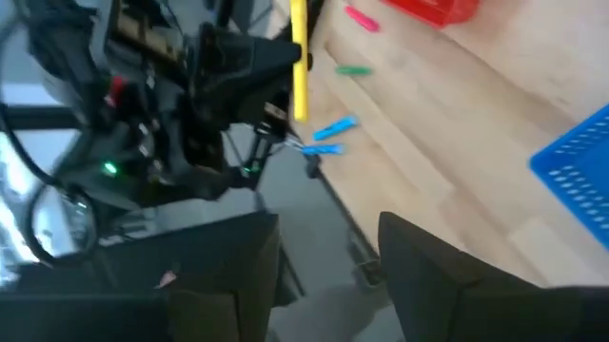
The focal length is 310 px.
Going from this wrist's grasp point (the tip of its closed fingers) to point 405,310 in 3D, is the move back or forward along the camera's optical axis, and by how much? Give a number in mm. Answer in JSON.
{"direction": "back", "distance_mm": 24}

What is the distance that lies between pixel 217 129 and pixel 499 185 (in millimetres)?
327

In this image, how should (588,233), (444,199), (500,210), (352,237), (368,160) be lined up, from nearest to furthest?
(588,233)
(500,210)
(444,199)
(368,160)
(352,237)

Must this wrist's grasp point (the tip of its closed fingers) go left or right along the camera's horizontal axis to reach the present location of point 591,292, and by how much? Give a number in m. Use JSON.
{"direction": "right", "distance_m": 0.024}

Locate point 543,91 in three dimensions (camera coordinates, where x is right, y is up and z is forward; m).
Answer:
(0.251, 0.085, 0.315)

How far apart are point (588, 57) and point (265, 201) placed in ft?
8.474

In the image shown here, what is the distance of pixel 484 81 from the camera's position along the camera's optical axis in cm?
36.1

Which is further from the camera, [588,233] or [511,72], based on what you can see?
[511,72]

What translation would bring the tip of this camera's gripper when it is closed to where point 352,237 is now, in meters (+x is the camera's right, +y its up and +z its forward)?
(0.085, -0.103, 0.469)

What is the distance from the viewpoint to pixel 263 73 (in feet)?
0.690

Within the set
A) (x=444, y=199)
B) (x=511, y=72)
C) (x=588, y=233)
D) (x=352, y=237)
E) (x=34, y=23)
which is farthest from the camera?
(x=352, y=237)

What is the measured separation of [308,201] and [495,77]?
6.062 ft

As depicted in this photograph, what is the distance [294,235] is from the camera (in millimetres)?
2389

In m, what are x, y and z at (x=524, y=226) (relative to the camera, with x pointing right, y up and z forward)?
(0.252, -0.060, 0.344)

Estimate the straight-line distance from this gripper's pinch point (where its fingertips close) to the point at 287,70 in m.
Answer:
0.135

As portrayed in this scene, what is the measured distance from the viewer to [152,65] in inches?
7.98

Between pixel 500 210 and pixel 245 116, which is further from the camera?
pixel 500 210

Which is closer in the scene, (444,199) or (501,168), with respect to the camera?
(501,168)

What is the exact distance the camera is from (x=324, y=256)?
207.8 centimetres

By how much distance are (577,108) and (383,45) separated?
270 mm

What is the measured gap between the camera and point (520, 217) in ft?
1.136

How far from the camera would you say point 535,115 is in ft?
1.061

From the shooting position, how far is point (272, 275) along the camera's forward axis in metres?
0.089

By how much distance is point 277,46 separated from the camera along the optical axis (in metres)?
0.204

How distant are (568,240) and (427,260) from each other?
0.346 m

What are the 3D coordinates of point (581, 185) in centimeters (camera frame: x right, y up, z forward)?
(25.9, -1.1, 28.1)

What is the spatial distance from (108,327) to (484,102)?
42.1 cm
